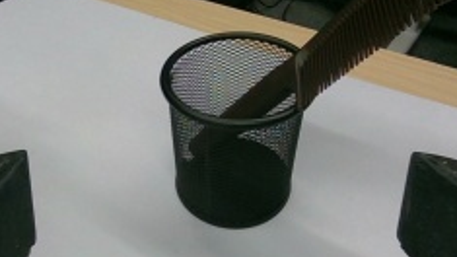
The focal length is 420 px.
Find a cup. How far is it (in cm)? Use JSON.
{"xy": [234, 154], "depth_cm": 23.5}
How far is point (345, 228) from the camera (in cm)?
27.9
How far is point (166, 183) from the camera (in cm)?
31.5
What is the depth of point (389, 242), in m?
0.269
